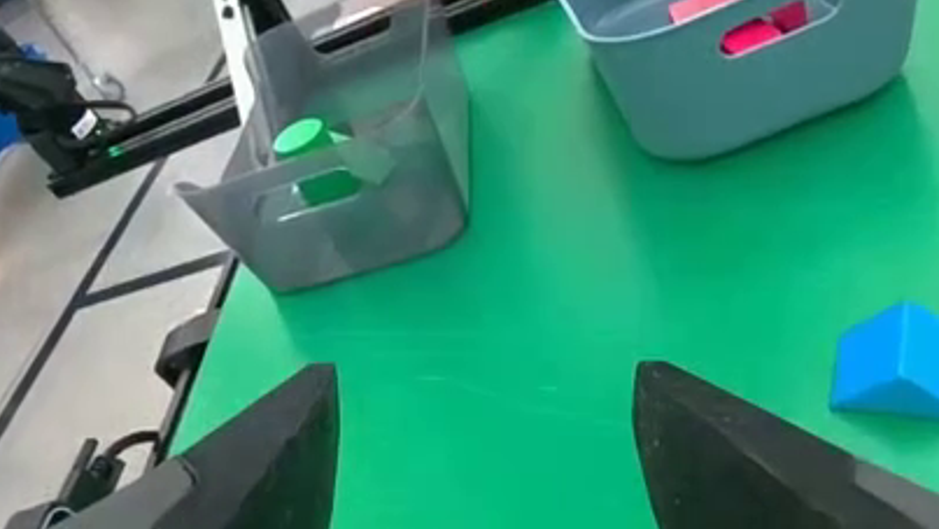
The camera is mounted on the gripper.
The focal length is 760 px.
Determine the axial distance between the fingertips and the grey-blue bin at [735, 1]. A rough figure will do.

21 cm

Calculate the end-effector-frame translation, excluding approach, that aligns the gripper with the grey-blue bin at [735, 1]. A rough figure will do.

11 cm right / 5 cm up

